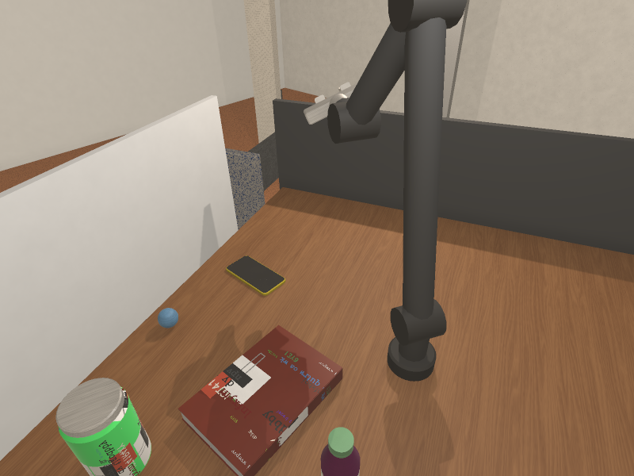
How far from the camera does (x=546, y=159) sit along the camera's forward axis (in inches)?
37.24

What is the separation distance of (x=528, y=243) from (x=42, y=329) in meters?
1.160

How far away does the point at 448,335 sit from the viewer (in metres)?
0.789

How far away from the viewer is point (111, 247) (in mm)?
988

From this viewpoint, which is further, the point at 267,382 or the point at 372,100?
the point at 267,382

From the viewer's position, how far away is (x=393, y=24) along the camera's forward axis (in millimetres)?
500

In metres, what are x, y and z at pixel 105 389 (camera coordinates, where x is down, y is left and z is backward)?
(0.202, 0.283, -0.537)

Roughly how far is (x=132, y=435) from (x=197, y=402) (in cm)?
11.3

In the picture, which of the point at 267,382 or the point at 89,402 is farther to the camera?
the point at 267,382

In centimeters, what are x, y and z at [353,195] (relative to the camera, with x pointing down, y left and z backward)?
(-12.8, -11.1, -121.3)

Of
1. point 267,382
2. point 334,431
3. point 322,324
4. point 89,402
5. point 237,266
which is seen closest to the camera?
point 334,431

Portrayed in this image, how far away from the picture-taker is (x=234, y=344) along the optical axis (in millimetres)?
779

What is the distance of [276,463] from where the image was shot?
1.955 feet

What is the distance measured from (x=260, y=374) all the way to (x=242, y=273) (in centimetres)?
30.4

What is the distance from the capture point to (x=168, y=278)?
3.977ft

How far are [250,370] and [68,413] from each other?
0.273m

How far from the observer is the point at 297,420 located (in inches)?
24.73

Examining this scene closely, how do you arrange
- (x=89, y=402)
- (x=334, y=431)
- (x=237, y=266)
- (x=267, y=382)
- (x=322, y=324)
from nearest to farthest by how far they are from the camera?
(x=334, y=431) → (x=89, y=402) → (x=267, y=382) → (x=322, y=324) → (x=237, y=266)

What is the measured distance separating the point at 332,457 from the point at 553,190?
840mm

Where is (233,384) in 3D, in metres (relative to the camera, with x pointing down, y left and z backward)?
(0.245, 0.140, -0.672)

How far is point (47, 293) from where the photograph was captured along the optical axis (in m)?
0.856

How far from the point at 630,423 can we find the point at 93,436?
31.03 inches
